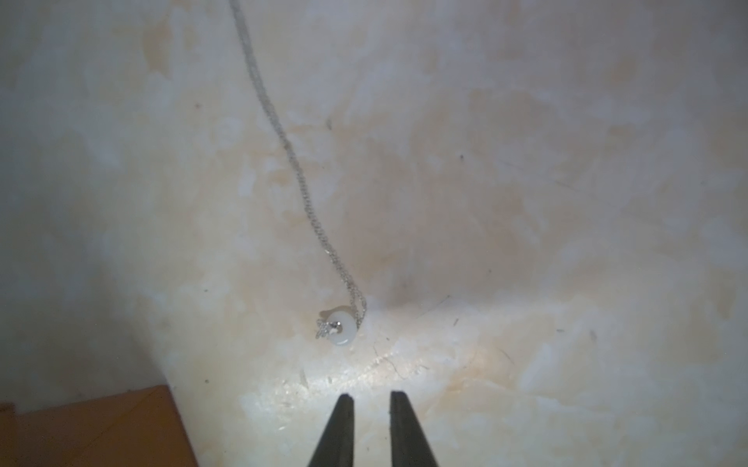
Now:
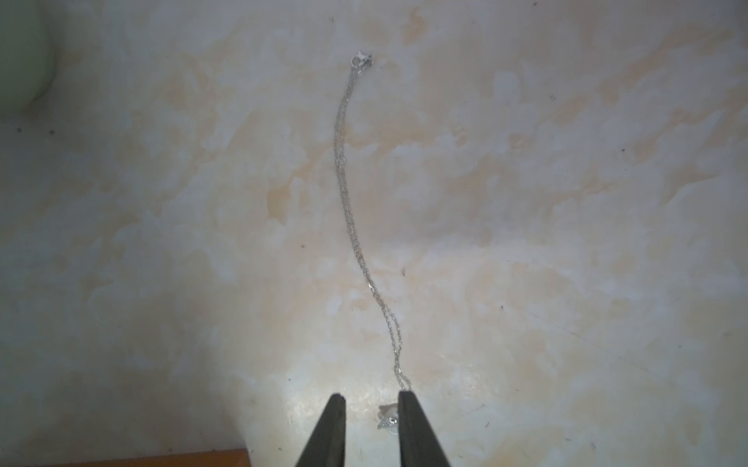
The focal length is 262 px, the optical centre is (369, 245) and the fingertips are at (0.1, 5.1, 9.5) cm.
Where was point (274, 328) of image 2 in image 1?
[177, 224]
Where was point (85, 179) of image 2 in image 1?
out of view
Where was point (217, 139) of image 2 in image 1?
out of view
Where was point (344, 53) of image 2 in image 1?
out of view
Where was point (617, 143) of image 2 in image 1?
out of view
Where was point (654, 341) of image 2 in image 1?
[665, 181]
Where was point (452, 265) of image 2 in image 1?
[392, 108]
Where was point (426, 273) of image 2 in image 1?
[359, 123]
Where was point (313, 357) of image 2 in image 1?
[230, 257]
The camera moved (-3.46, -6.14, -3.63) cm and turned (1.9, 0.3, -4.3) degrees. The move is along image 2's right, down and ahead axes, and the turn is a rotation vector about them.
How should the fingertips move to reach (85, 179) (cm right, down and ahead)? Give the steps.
Match in image 1: out of view, so can't triangulate
Estimated depth ≈ 16.2 cm
Right of the camera ≈ -17.6 cm
Down from the camera ≈ -3.9 cm
Offset = (right, down, depth) − fingertips = (-17.6, -3.9, 16.2) − (0.1, 5.1, 9.5) = (-17.7, -9.0, 6.7) cm
Between the fingers? no
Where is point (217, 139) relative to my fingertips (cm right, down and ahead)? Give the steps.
Match in image 1: out of view, so can't triangulate
Estimated depth ≈ 15.3 cm
Right of the camera ≈ -8.9 cm
Down from the camera ≈ -5.8 cm
Offset = (right, down, depth) − fingertips = (-8.9, -5.8, 15.3) − (0.1, 5.1, 9.5) = (-9.0, -10.9, 5.8) cm
Between the fingers? no
